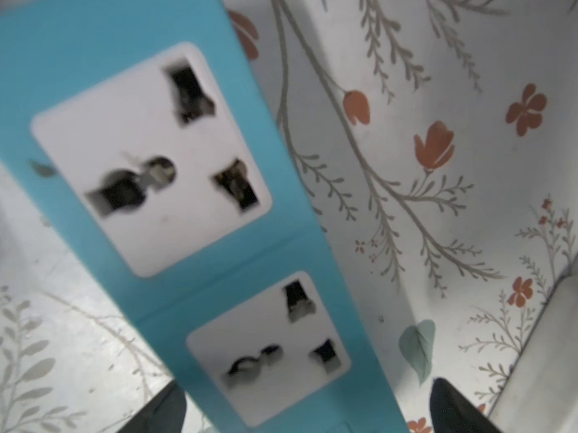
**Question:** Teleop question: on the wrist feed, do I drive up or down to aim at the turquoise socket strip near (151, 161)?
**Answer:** In the wrist camera image, pointing straight at the turquoise socket strip near (151, 161) requires the gripper to move up.

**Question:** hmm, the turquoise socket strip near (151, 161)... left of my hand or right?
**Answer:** In the photo, the turquoise socket strip near (151, 161) is found to the left of the gripper.

